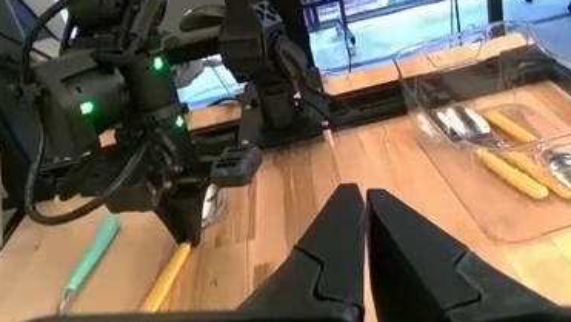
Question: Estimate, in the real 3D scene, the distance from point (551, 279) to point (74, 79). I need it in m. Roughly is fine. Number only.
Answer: 0.41

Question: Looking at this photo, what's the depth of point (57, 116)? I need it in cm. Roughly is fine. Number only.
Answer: 39

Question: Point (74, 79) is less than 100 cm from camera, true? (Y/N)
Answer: Y

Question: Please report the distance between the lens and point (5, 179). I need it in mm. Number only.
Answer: 688

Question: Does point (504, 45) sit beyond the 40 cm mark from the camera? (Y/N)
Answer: Y

